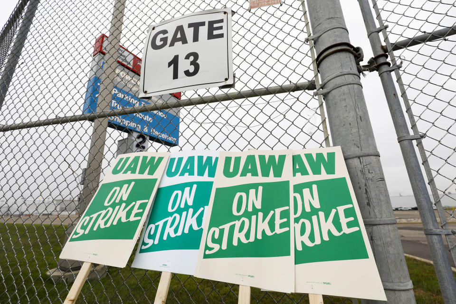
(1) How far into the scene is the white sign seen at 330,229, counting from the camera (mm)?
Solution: 1081mm
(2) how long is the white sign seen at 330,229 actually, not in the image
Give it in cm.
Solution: 63.5cm
